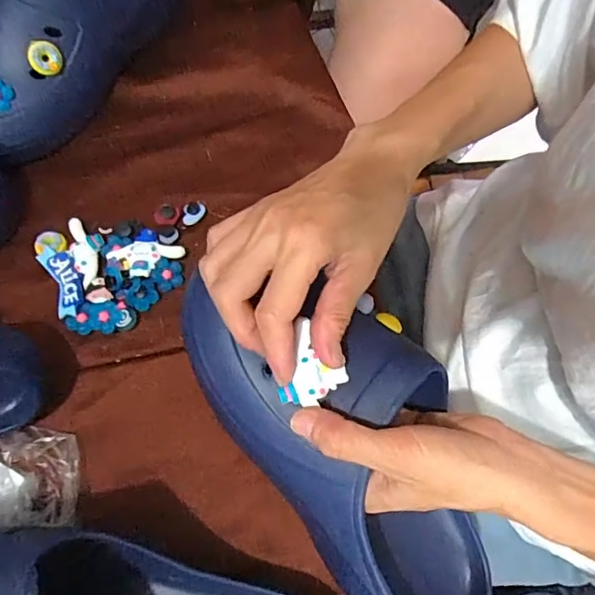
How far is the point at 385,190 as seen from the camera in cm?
27.0

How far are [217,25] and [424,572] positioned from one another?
0.488 metres

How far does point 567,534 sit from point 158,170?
1.279 feet

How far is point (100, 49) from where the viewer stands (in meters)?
0.453

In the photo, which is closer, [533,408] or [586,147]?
[586,147]

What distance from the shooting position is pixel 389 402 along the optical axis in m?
0.275

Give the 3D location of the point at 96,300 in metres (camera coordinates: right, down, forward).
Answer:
(-0.157, 0.003, 0.392)

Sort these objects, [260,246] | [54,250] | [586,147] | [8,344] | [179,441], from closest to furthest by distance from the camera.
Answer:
[260,246] < [586,147] < [8,344] < [179,441] < [54,250]

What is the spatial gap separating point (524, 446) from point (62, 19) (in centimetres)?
45.1

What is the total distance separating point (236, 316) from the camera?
10.27 inches

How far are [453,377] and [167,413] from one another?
0.234 m

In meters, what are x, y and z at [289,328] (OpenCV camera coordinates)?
(-0.004, 0.016, 0.254)

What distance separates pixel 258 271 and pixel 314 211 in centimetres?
4.2

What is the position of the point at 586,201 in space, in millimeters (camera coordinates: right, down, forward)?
(163, -54, 284)

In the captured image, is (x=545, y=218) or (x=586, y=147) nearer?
(x=586, y=147)

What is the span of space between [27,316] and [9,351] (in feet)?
0.265

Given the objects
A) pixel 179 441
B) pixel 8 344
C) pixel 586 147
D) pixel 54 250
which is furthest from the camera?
pixel 54 250

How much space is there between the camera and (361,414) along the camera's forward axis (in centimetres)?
27.4

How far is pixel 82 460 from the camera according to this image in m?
0.360

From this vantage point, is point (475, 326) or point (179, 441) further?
point (475, 326)

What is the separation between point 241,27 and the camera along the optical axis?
1.553ft

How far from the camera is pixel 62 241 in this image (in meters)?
0.408

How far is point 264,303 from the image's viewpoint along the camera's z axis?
25.4cm
